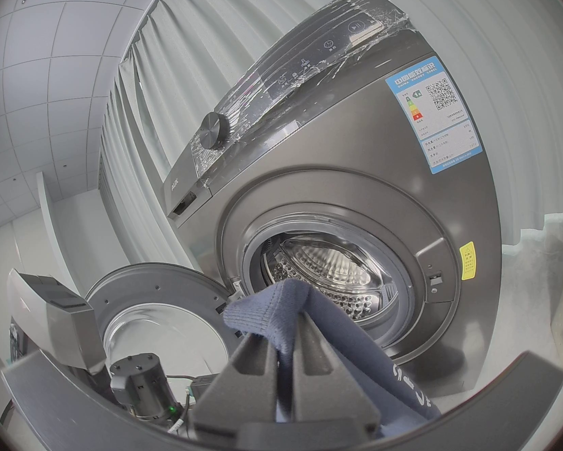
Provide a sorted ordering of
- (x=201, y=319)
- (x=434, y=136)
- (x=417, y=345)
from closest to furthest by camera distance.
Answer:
(x=434, y=136) < (x=417, y=345) < (x=201, y=319)

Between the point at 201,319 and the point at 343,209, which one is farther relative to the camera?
the point at 201,319

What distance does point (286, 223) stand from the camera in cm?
26.9

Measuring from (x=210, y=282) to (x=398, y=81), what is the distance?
0.485 m

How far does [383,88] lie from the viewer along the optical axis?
13.8 centimetres

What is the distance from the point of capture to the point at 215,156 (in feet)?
0.885

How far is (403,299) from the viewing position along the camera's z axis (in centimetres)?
22.5

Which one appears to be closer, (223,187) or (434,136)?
(434,136)

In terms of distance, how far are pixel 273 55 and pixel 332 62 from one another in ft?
0.291

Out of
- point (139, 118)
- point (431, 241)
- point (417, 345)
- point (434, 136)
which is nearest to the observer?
point (434, 136)

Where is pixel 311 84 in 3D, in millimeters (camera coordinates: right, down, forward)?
(35, -161, 165)

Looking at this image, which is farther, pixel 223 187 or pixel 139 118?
pixel 139 118

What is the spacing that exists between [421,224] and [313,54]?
0.782 feet

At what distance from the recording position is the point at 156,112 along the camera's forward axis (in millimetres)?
992

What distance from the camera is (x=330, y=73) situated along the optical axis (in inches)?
5.94

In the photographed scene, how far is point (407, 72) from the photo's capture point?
0.118 meters

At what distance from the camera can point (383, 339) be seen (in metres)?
0.271

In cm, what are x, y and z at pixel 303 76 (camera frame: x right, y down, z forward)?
(2.5, -17.0, 16.1)

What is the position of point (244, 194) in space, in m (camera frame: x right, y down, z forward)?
(-0.063, -0.053, 0.295)

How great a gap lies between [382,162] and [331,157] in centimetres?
5.9

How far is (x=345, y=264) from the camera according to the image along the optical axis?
1.965ft

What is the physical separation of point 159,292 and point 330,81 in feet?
1.574

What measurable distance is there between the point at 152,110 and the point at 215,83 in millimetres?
707
